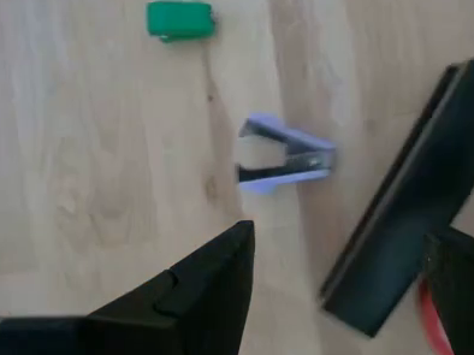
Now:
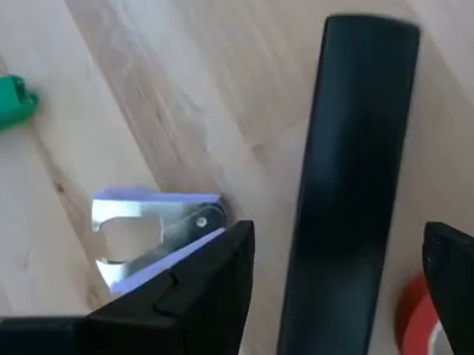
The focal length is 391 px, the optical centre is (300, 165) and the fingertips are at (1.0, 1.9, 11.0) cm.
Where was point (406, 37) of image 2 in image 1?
out of view
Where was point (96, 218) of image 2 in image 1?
[242, 132]
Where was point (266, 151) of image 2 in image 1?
[375, 125]
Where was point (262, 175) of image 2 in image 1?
[367, 141]
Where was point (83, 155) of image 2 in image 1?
[236, 79]
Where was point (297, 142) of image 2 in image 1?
[401, 126]
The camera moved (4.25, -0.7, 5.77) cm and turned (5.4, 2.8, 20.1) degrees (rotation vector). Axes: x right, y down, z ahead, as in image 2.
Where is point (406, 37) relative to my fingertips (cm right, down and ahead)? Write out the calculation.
Same point in image 1: out of view, so can't triangulate
Depth by eye ≈ 13.3 cm
Right of the camera = (x - centre x) × depth / focal length = (406 - 300) × 13.3 / 391 = 3.6 cm
Down from the camera = (y - centre y) × depth / focal length = (37 - 165) × 13.3 / 391 = -4.4 cm
From the fingertips = (right, down, depth) - fingertips = (3.6, -4.4, 13.3) - (1.0, 1.9, 11.0) = (2.6, -6.3, 2.3) cm
Between the fingers? no
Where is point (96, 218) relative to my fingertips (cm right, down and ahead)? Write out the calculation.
Same point in image 1: (242, 132)
Lens distortion: small
Corrected for the turn = (242, 132) rotated by (-5.4, -2.8, -20.1) degrees = (221, 193)
Parallax in x = 221 - 96 = 125 px
Pixels from centre = 221 - 300 = -79 px
Depth = (focal length × move right - pixels from centre × move ahead) / parallax = (391 × 4.25 - (-79) × 5.77) / 125 = (1661.75 - (-455.83)) / 125 = 2117.58 / 125 = 16.9 cm
Right of the camera = (x - centre x) × depth / focal length = (96 - 300) × 16.9 / 391 = -8.8 cm
Down from the camera = (y - centre y) × depth / focal length = (218 - 165) × 16.9 / 391 = 2.3 cm
From the fingertips = (right, down, depth) - fingertips = (-8.8, 2.3, 16.9) - (1.0, 1.9, 11.0) = (-9.8, 0.4, 5.9) cm
Between the fingers? no
